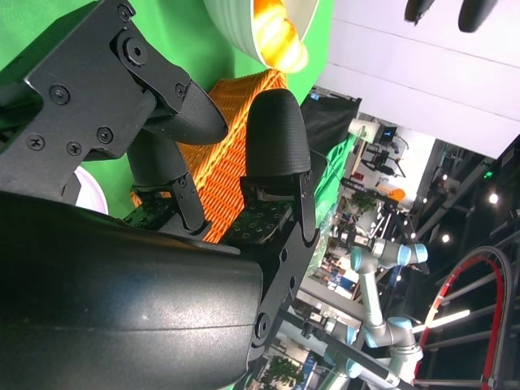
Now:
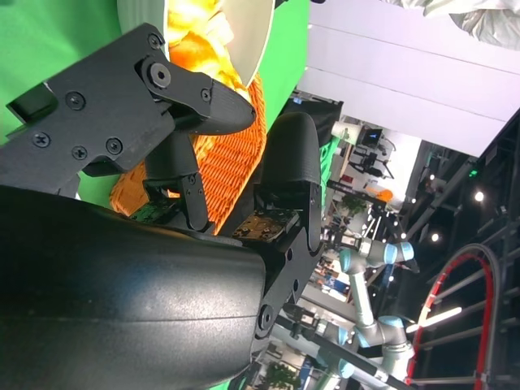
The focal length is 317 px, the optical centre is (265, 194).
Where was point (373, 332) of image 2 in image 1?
[381, 333]
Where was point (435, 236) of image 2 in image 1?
[446, 237]
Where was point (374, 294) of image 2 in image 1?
[380, 293]
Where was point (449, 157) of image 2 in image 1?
[464, 157]
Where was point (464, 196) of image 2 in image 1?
[477, 197]
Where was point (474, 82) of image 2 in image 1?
[496, 81]
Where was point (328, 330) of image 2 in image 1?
[336, 328]
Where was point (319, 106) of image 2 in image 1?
[336, 103]
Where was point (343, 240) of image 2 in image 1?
[356, 240]
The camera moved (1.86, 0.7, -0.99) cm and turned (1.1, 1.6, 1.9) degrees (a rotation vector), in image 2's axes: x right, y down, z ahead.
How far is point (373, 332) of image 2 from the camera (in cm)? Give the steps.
In image 1: (381, 333)
Lens distortion: small
Without the rotation = (381, 333) rotated by (-1.1, -1.6, -1.9) degrees = (377, 335)
Disparity in x = 377 − 373 = 4 px, too small to triangulate
Depth ≈ 153.5 cm
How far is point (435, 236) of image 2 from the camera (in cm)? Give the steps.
In image 1: (446, 237)
Lens distortion: small
Without the rotation = (446, 237) rotated by (-1.1, -1.6, -1.9) degrees = (436, 237)
Disparity in x = 436 − 435 = 1 px, too small to triangulate
Depth ≈ 568.3 cm
